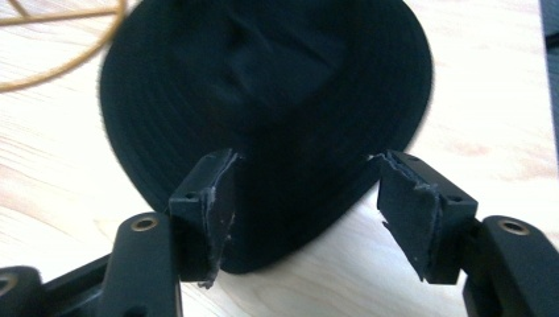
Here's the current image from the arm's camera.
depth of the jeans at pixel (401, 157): not in the image
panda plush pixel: not in the image
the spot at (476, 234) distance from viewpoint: 7.0 cm
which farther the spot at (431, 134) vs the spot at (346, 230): the spot at (431, 134)
